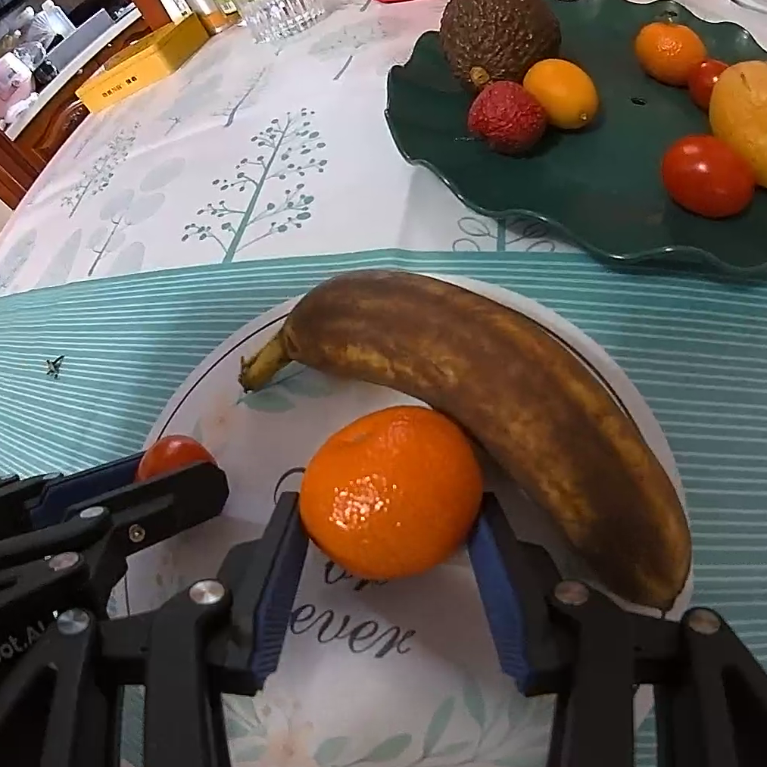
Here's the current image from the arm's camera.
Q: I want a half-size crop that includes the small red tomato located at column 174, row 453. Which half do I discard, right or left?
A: Right
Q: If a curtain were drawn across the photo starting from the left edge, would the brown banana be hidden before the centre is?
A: No
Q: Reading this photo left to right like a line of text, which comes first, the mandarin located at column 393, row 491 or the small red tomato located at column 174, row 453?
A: The small red tomato
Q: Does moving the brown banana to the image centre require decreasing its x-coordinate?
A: Yes
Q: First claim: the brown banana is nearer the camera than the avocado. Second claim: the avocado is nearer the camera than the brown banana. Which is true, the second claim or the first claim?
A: The first claim
